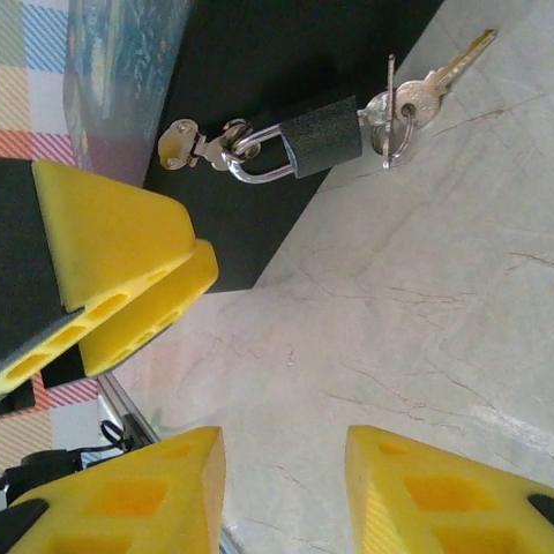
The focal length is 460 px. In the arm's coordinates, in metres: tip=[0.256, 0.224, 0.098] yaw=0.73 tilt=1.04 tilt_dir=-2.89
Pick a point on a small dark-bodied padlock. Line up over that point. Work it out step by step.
Small dark-bodied padlock: pixel (322, 139)
Going straight down, the gripper lands at: (520, 379)
Offset right in the image ≈ -0.050 m
Offset up in the image ≈ 0.079 m
Image right, in the arm's axes = (cos(yaw), sin(yaw)) = (cos(0.73), sin(0.73)) = (0.745, 0.667)
Image up, in the arm's axes = (-sin(yaw), cos(yaw)) = (-0.667, 0.745)
Move = offset right × image right + offset up × image up = -0.050 × (0.745, 0.667) + 0.079 × (-0.667, 0.745) = (-0.090, 0.026) m
Target = tip + move = (0.256, 0.224) + (-0.090, 0.026) = (0.166, 0.250) m
Distance to move = √((-0.090)² + 0.026²) = 0.094 m
Lined up already (within 0.02 m)? 0.094 ≥ 0.02, so no
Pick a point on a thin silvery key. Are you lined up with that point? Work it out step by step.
Thin silvery key: pixel (454, 68)
Going straight down, the gripper lands at: (520, 379)
Offset right in the image ≈ -0.021 m
Offset up in the image ≈ 0.101 m
Image right, in the arm's axes = (cos(yaw), sin(yaw)) = (cos(0.73), sin(0.73)) = (0.745, 0.667)
Image up, in the arm's axes = (-sin(yaw), cos(yaw)) = (-0.667, 0.745)
Move = offset right × image right + offset up × image up = -0.021 × (0.745, 0.667) + 0.101 × (-0.667, 0.745) = (-0.083, 0.061) m
Target = tip + move = (0.256, 0.224) + (-0.083, 0.061) = (0.173, 0.285) m
Distance to move = √((-0.083)² + 0.061²) = 0.103 m
Lined up (within 0.02 m)? 0.103 ≥ 0.02, so no
